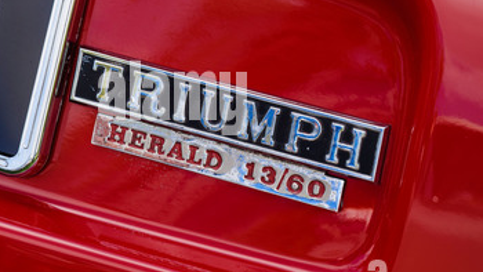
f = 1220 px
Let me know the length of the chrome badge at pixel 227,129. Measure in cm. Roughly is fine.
Approximately 20 cm
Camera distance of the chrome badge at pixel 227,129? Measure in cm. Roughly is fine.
Approximately 76 cm
